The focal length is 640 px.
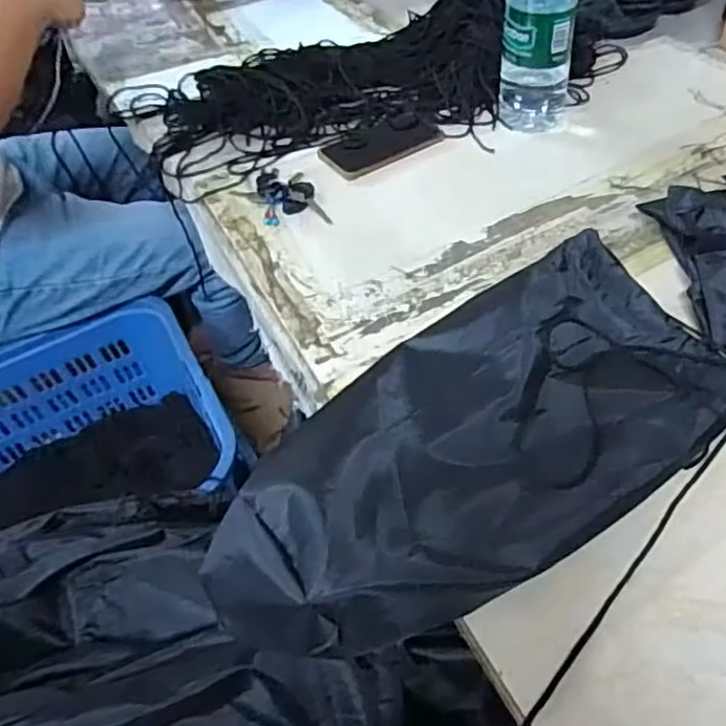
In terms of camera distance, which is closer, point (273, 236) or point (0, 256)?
point (273, 236)

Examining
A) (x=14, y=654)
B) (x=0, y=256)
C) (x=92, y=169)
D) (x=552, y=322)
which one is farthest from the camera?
(x=92, y=169)

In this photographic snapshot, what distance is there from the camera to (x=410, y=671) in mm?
625

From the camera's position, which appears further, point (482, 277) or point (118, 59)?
point (118, 59)

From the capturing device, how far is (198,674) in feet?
1.79

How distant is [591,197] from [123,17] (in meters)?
0.90

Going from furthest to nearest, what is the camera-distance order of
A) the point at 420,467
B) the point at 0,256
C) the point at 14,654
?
the point at 0,256 → the point at 14,654 → the point at 420,467

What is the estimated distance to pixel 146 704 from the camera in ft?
1.72

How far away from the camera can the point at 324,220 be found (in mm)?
747

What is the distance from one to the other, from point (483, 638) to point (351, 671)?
0.20 metres

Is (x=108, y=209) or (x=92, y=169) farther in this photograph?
(x=92, y=169)

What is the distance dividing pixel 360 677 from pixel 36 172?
0.95m

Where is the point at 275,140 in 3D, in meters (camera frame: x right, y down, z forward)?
(-0.112, -0.304, 0.870)

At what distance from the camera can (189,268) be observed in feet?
3.59

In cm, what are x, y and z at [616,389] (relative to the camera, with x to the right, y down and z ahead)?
(22.2, 2.2, 53.5)

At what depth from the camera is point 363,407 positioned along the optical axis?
50.7 centimetres

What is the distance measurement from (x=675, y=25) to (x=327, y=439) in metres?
0.97

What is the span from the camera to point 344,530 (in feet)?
1.40

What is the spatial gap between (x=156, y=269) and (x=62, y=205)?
159mm

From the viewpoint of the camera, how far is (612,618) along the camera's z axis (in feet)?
1.46

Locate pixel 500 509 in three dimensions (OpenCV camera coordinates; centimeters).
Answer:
(10.4, 10.5, 47.3)

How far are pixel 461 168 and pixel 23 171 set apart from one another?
0.75 m

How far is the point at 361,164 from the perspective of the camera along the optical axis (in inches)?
31.62
